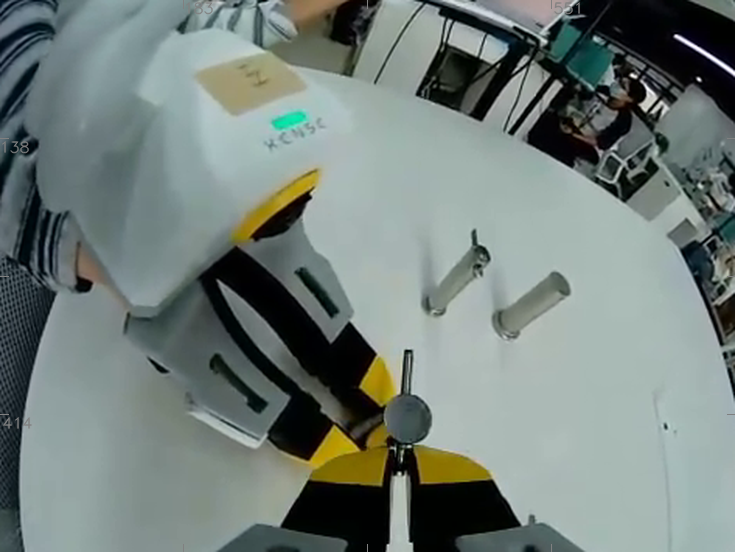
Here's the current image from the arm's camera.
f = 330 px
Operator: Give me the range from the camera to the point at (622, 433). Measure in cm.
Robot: approximately 21.9 cm
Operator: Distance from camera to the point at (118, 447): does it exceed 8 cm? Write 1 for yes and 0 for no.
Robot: 1
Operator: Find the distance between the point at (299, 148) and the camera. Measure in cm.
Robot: approximately 6.5 cm
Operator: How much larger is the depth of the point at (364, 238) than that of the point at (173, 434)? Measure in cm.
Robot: approximately 11.4 cm
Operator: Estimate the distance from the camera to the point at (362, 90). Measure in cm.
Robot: approximately 40.7 cm
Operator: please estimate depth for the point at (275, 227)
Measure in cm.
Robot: approximately 8.5 cm
